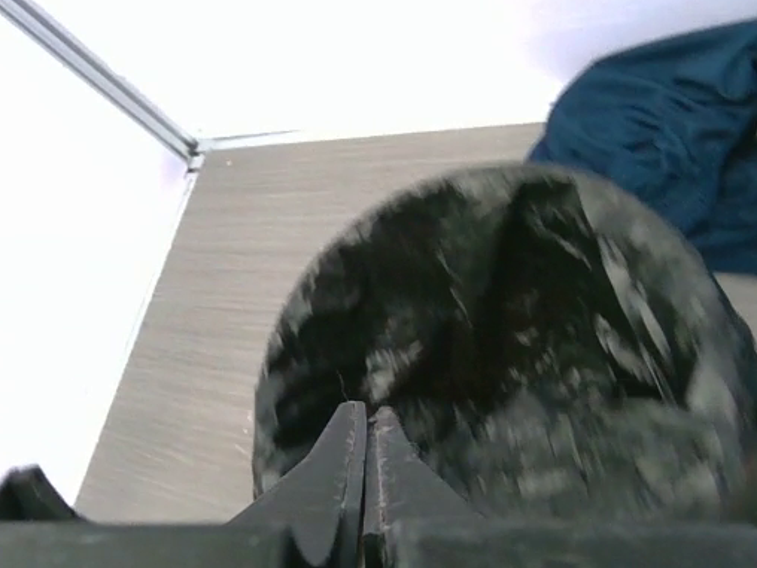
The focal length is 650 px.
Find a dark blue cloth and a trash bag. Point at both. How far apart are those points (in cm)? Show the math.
Dark blue cloth: pixel (659, 112), depth ≈ 56.5 cm
Trash bag: pixel (508, 310), depth ≈ 44.7 cm
Offset in the image plane ≈ 24.0 cm
Depth offset = 56.5 - 44.7 = 11.8 cm
Straight-line distance = √(offset in the image plane² + depth offset²) = √(24.0² + 11.8²) = 26.7 cm
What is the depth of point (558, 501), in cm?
27.5
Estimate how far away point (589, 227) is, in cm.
31.8
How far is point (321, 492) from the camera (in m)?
0.092
